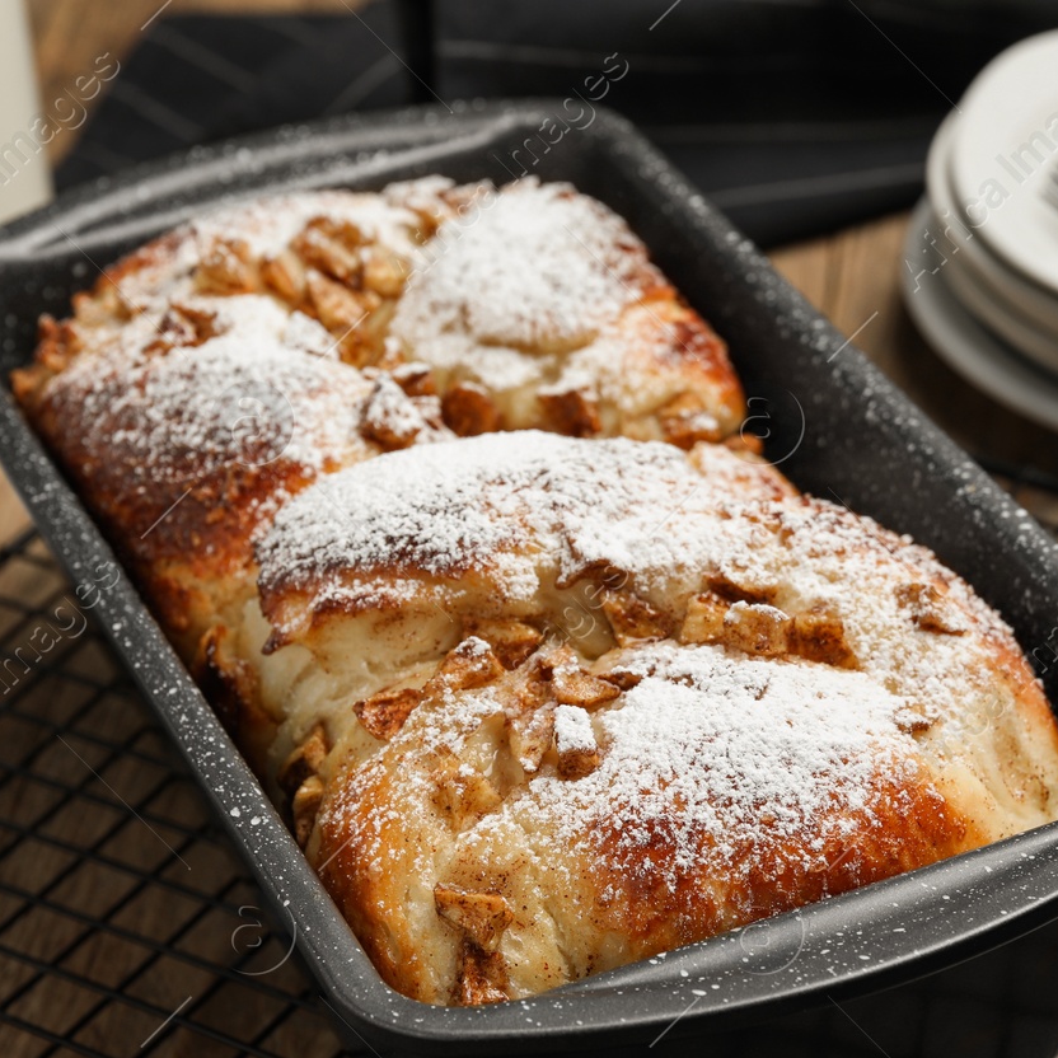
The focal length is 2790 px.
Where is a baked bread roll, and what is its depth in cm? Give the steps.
Location: (518, 586)
Edges: (96, 285), (917, 864)
Span in the image = sqrt((917 - 96)^2 + (864 - 285)^2) = 1005 px
True span ≈ 20.2 cm
Depth = focal length * true span / span in the image = 2790 * 20.2 / 1005 = 56.1 cm
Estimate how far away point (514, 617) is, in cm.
55.9
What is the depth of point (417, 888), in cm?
51.5
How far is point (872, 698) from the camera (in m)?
0.536
